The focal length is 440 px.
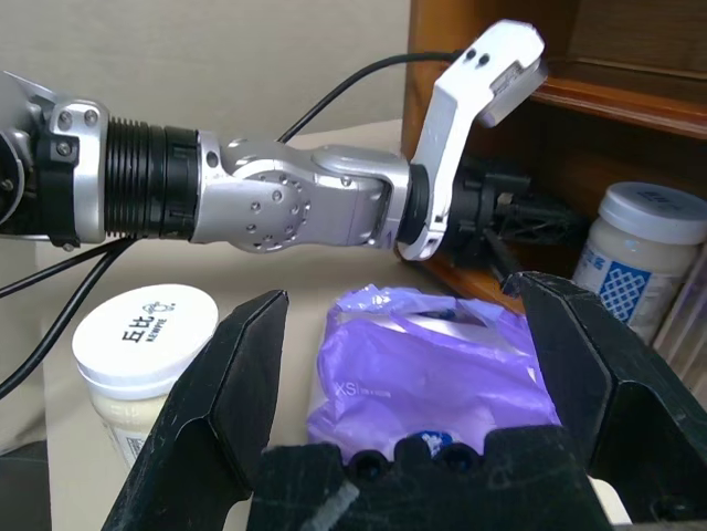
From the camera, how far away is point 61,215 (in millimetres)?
178

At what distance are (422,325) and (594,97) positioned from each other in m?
0.139

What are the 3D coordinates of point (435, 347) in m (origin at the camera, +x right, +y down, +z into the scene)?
(0.038, 0.037, 0.189)

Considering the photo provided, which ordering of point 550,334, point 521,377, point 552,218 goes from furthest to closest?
point 552,218 → point 521,377 → point 550,334

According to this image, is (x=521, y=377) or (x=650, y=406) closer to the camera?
(x=650, y=406)

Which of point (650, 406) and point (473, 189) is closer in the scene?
point (650, 406)

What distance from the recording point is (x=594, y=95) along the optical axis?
21.0 cm

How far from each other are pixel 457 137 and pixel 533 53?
0.047 m

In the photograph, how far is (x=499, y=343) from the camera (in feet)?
0.658

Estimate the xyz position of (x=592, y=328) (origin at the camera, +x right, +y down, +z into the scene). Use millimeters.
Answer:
(43, 12, 76)

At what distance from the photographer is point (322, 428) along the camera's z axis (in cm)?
16.6

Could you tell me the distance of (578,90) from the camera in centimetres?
21.5

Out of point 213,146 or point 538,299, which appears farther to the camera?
point 213,146

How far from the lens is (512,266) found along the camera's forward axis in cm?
22.9

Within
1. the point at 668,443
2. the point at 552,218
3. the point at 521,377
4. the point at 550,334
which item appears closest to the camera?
the point at 668,443

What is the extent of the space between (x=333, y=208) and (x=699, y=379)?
0.628ft

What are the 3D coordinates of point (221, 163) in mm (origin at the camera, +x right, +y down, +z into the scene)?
(-57, -44, 194)

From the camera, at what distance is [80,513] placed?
17.8 cm

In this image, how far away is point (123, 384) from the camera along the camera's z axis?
151 mm

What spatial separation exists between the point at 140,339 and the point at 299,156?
0.108 meters

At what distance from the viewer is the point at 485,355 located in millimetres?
191

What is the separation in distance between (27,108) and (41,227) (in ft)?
0.153

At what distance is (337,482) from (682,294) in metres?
0.214
